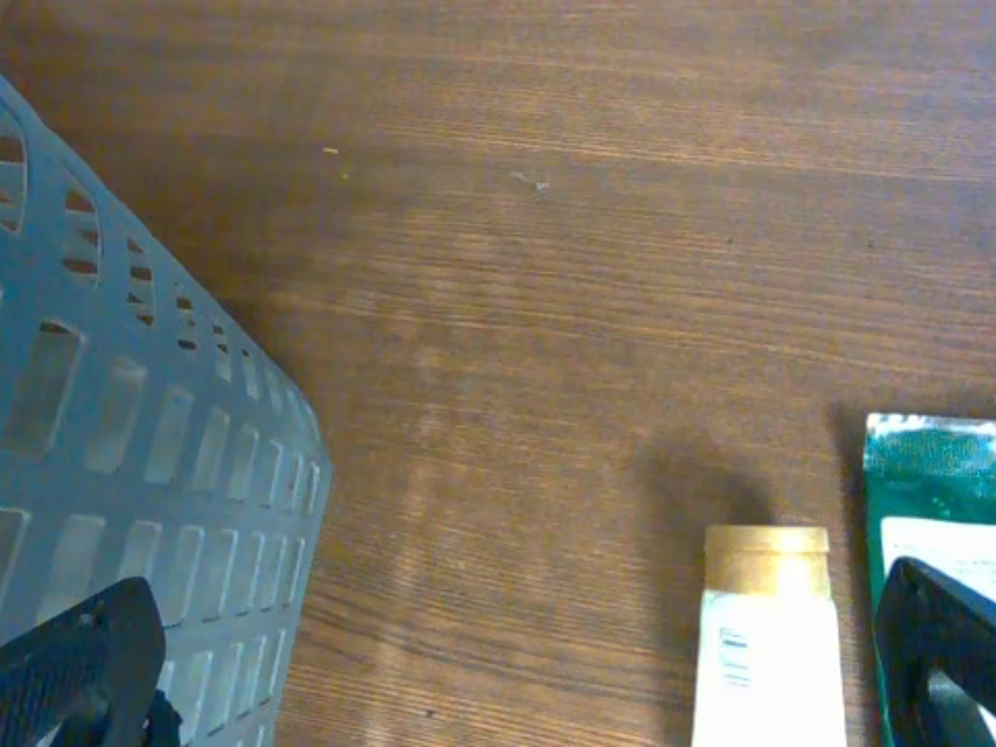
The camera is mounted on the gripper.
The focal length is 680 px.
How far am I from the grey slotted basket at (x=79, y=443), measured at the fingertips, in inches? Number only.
4.2
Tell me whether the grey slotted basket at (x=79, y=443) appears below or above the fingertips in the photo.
above
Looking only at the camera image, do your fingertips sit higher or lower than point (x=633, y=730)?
higher
